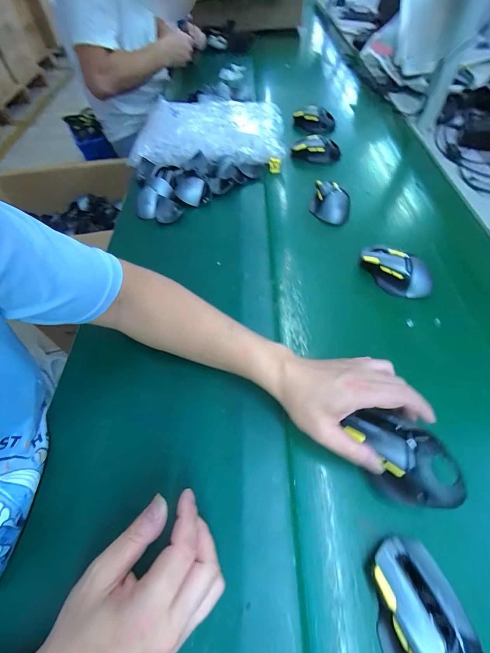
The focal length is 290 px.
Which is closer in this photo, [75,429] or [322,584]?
[322,584]

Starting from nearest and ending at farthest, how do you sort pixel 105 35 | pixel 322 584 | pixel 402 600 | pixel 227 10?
pixel 402 600 < pixel 322 584 < pixel 105 35 < pixel 227 10

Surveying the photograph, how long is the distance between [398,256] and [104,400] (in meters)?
0.479

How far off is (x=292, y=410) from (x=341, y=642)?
7.64 inches

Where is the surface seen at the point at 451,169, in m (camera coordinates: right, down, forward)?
(0.448, -0.342, 0.625)

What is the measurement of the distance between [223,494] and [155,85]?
1.350 m

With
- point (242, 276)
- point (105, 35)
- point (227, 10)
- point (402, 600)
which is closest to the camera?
point (402, 600)

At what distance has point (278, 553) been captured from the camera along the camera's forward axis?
27.7 centimetres

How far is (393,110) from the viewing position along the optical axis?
0.802 m

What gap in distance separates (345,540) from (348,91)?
1280 mm

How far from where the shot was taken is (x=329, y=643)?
24.7cm

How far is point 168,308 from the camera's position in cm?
35.1

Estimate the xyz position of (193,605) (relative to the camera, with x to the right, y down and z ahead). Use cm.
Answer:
(-3.7, 19.9, 20.6)

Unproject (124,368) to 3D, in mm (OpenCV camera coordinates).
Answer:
(-166, 58, 396)

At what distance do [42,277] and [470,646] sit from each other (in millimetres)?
468

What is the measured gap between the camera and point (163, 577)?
0.666 feet

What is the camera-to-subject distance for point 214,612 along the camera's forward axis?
25.5cm

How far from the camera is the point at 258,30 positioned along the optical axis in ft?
4.201

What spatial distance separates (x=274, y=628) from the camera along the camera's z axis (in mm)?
248

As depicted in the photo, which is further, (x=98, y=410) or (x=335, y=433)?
(x=98, y=410)

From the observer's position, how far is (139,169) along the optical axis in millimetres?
667

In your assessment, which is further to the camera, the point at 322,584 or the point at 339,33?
the point at 339,33

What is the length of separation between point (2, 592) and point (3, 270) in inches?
11.86
